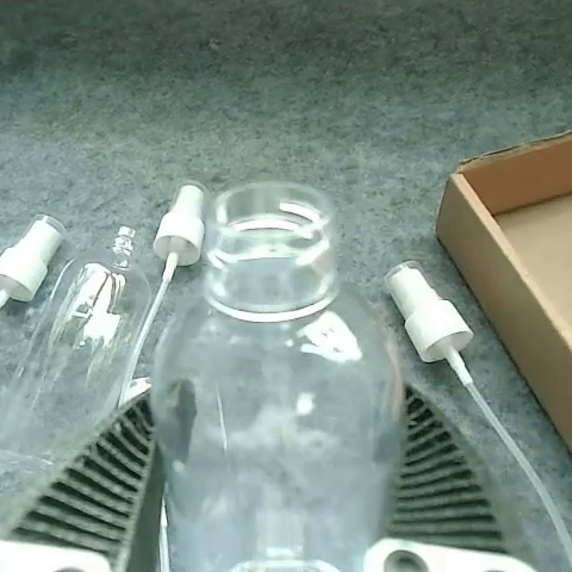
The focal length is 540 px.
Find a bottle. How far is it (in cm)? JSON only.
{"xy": [70, 378], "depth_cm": 24.2}
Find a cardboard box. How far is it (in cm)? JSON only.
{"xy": [528, 211], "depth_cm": 26.5}
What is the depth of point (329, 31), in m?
0.354
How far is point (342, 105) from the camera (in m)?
0.319
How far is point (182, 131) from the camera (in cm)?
31.9
